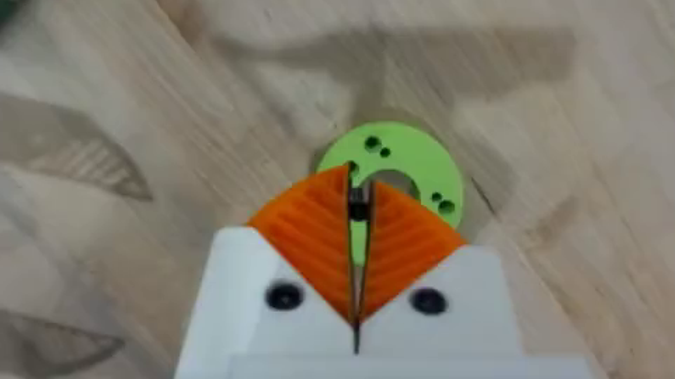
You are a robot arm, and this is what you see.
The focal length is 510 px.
Query: Distance of the point at column 518, row 21 from the lens? [centimeters] Round it.
Result: Approximately 30 centimetres
Query: Report the point-to-point distance between the point at column 61, row 343 and the point at column 629, row 120. [centimeters] Round it.
Result: Approximately 39 centimetres
Query: Roughly how far is the point at column 54, row 219 from the point at column 518, row 21 in the actual scene? [centimeters] Round it.
Result: Approximately 31 centimetres
Query: Give the depth of the point at column 649, row 298 relative to the camera. [centimeters] Round it.
Result: Approximately 33 centimetres
Query: The point at column 54, row 75 and the point at column 649, row 298: distance? [centimeters] Round it.
Result: Approximately 40 centimetres
Query: distance camera the point at column 54, row 75
[centimeters] Round it.
Result: Approximately 30 centimetres
Query: What is the distance between the camera and the point at column 54, row 219? [centimeters] Round it.
Result: Approximately 32 centimetres
